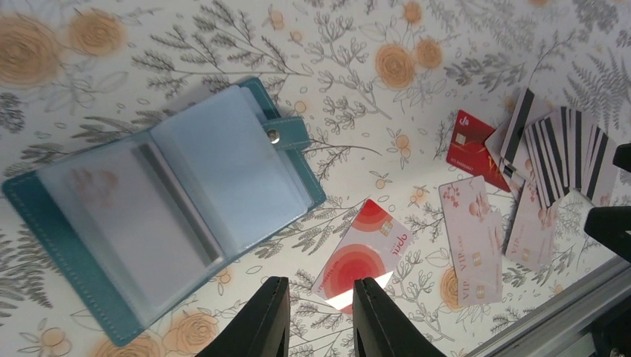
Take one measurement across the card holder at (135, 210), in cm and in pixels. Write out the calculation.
True span ≈ 15.5 cm
Opposite edges: (59, 267), (277, 110)
Span in the image = sqrt((277 - 59)^2 + (267 - 110)^2) = 269 px
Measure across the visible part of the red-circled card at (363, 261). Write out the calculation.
True span ≈ 8.4 cm
Opposite edges: (334, 307), (392, 218)
Span in the image = sqrt((392 - 334)^2 + (307 - 218)^2) = 106 px
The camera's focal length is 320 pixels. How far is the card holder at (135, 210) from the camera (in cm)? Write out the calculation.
Distance from the camera = focal length * true span / span in the image = 320 * 15.5 / 269 = 18.4 cm
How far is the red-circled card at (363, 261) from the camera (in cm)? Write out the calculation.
Distance from the camera = focal length * true span / span in the image = 320 * 8.4 / 106 = 25.4 cm
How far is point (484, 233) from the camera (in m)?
0.301
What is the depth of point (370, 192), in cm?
26.2
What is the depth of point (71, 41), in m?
0.195
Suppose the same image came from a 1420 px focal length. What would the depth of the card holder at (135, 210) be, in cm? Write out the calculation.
Distance from the camera = focal length * true span / span in the image = 1420 * 15.5 / 269 = 81.8 cm
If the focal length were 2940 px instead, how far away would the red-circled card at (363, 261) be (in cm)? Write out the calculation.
Distance from the camera = focal length * true span / span in the image = 2940 * 8.4 / 106 = 233.0 cm
